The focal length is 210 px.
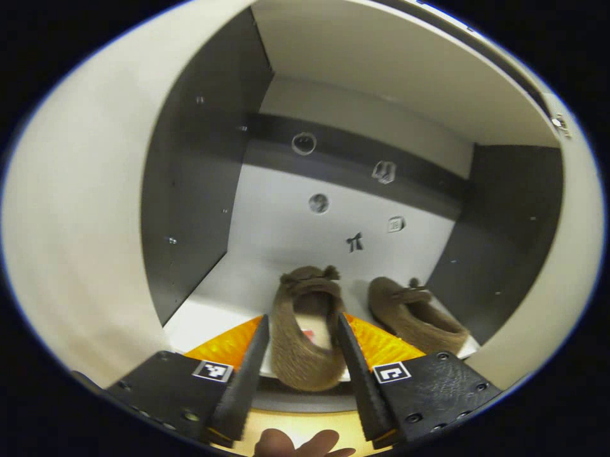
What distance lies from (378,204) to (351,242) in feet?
0.329

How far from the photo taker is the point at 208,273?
313 millimetres

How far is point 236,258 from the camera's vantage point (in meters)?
0.383

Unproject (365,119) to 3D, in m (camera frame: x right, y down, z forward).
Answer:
(0.112, -0.236, 0.321)

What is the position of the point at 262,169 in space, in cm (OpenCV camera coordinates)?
(-7.6, -11.8, 34.2)

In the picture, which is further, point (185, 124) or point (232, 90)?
point (232, 90)

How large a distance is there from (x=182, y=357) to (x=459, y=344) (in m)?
0.257

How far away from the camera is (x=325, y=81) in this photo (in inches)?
11.27

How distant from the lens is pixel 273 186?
353 mm

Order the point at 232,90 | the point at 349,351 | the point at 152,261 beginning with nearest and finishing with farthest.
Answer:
the point at 349,351 < the point at 152,261 < the point at 232,90

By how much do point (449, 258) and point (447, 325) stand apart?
247 millimetres

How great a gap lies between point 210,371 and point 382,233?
39.5 centimetres

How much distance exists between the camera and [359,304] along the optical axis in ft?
1.094

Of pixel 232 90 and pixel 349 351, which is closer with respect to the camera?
pixel 349 351

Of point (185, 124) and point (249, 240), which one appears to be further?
point (249, 240)

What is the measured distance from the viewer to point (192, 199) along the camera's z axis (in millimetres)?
201

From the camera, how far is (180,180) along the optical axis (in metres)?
0.163

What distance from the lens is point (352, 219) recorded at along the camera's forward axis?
1.259 feet

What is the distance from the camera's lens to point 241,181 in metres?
0.346

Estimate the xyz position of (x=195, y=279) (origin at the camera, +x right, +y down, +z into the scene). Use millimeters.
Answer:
(-161, 84, 258)

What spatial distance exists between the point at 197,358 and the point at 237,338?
0.034 m

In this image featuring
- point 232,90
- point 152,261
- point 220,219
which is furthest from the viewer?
point 220,219

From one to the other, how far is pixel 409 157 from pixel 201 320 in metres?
0.471
